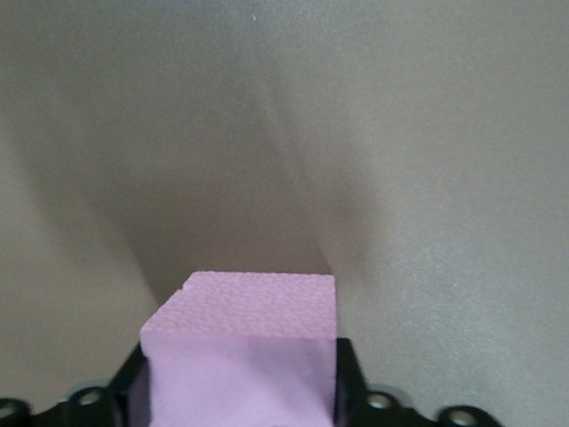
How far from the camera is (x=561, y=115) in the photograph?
0.538ft

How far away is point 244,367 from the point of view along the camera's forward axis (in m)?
0.13

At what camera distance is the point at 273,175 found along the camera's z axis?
178mm

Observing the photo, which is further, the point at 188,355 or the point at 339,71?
the point at 339,71

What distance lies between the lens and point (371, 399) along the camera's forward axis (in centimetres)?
11.7

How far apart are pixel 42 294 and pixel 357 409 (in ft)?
0.51

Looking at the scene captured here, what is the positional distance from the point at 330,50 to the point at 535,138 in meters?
0.08

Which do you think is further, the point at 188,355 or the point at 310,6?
the point at 310,6

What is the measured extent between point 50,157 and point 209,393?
12.2cm

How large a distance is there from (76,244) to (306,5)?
0.14 m

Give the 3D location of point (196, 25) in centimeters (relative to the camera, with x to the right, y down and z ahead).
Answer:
(-3.5, -7.4, 17.0)

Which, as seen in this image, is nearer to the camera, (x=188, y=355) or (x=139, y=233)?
(x=188, y=355)

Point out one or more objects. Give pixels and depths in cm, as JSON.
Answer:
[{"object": "pink block", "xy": [244, 377], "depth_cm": 13.4}]

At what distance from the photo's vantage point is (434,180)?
173 mm

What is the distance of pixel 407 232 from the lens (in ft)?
0.58

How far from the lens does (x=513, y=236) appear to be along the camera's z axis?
0.570ft

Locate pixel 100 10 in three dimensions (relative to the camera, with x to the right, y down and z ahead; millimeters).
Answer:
(-74, -81, 173)

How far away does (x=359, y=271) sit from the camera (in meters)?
0.18
